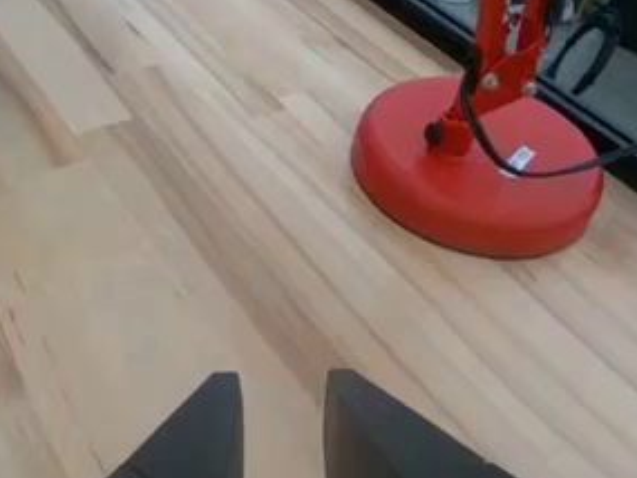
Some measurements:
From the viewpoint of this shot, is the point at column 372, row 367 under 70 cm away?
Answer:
Yes
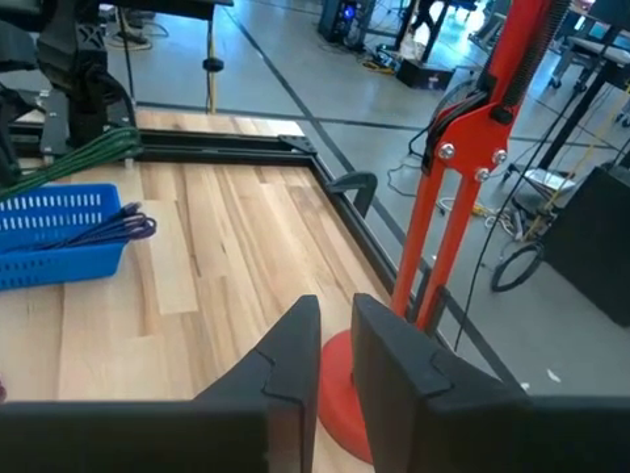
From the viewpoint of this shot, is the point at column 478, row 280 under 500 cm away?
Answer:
Yes
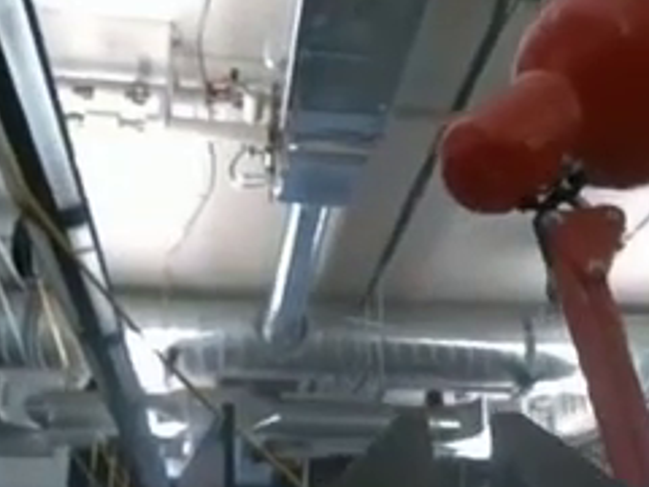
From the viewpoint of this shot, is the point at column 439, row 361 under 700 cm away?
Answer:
Yes
